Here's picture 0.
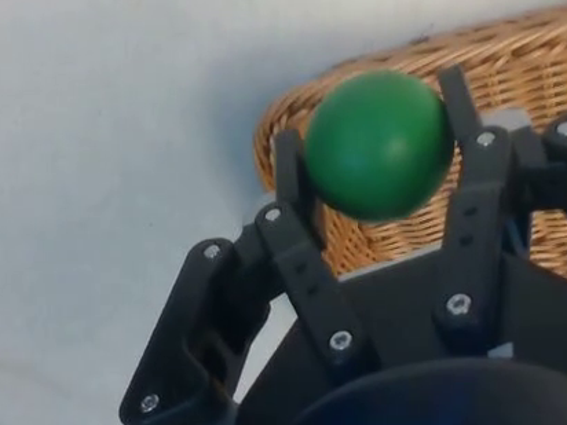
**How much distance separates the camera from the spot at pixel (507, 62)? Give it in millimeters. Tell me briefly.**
The camera is 363 mm from the spot at pixel (507, 62).

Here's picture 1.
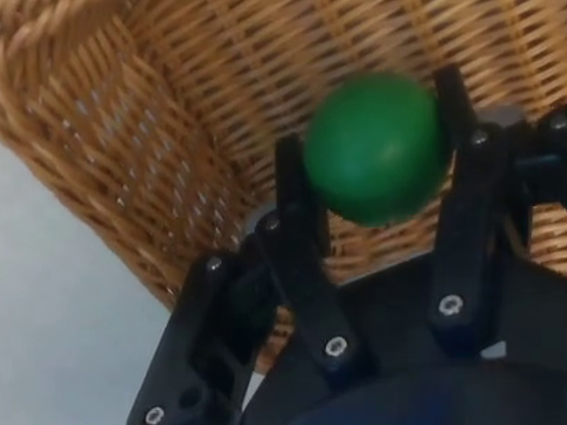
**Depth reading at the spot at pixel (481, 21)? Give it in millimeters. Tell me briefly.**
It's 271 mm away.

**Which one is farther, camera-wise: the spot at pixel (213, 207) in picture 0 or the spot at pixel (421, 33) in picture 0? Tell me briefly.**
It would be the spot at pixel (213, 207) in picture 0.

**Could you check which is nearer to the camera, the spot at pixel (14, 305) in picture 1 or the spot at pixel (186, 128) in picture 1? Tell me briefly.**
That would be the spot at pixel (186, 128) in picture 1.

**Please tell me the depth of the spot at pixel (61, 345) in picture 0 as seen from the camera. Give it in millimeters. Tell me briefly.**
About 577 mm from the camera.

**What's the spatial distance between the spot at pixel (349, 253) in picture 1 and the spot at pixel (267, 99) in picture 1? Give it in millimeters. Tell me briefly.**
Around 80 mm.

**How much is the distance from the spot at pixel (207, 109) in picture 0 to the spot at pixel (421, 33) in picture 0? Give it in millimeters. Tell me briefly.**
Close to 120 mm.

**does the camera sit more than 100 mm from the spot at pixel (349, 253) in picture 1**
Yep

